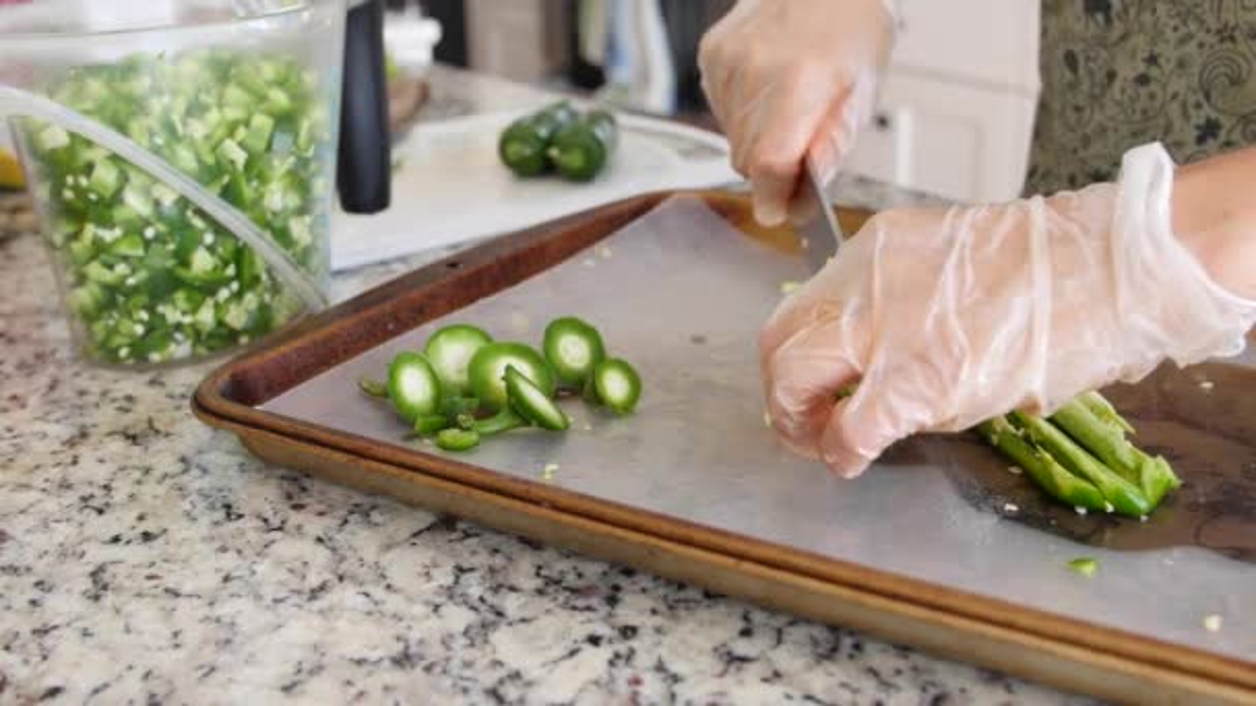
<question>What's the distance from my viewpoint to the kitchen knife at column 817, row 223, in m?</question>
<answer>0.867 m.</answer>
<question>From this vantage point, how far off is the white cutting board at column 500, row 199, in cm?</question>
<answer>109.1 cm.</answer>
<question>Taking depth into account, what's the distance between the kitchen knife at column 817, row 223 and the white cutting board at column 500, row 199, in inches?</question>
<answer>10.6 in.</answer>
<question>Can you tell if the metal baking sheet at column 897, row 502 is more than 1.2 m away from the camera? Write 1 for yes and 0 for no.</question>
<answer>0</answer>
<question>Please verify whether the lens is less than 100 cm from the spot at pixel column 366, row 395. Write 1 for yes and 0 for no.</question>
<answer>1</answer>
